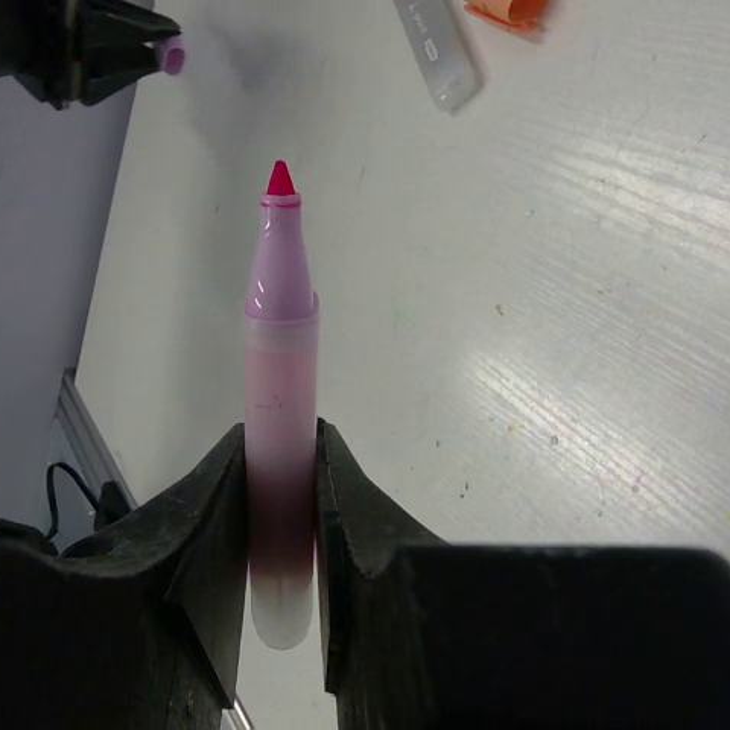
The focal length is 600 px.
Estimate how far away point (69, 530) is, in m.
0.768
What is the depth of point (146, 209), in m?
0.588
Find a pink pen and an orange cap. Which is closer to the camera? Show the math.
Pink pen: at (282, 311), depth ≈ 10.3 cm
Orange cap: at (522, 22), depth ≈ 26.3 cm
Depths: 10.3 < 26.3
Closer to the camera: pink pen
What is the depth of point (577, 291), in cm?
25.2
